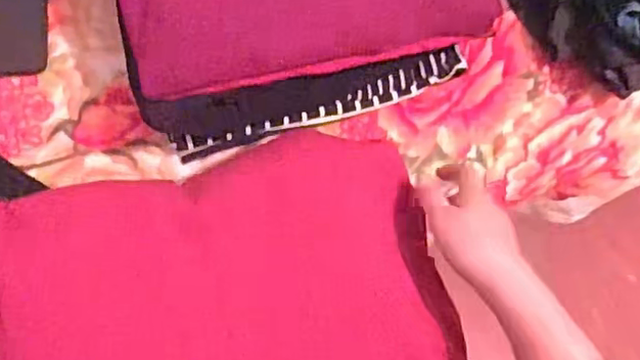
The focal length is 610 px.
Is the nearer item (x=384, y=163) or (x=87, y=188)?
(x=87, y=188)

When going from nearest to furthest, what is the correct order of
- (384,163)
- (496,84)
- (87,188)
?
(87,188) < (384,163) < (496,84)

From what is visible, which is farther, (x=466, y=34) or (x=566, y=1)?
(x=566, y=1)

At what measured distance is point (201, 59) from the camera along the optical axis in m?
0.50

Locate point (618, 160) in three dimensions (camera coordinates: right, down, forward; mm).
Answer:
(323, -26, 739)

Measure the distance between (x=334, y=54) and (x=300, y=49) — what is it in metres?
0.03

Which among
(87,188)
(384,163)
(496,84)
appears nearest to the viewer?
(87,188)

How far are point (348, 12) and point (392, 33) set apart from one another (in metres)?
0.04

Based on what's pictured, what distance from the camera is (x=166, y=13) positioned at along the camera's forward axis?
0.49 metres

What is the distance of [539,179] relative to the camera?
731 millimetres

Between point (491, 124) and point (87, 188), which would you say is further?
point (491, 124)

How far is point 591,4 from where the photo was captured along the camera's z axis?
0.61 metres

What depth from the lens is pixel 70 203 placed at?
50.4cm

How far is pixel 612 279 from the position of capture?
1721 millimetres

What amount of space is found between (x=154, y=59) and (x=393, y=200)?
0.24 m

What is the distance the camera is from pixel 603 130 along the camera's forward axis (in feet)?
2.34

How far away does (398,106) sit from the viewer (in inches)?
25.49

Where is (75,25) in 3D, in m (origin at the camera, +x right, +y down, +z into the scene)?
(-0.266, -0.168, 0.616)

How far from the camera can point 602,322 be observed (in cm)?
165.5

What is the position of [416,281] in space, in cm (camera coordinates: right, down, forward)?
(7.6, 8.3, 53.4)

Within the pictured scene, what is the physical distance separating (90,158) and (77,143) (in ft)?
0.07

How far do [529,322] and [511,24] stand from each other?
0.35 metres
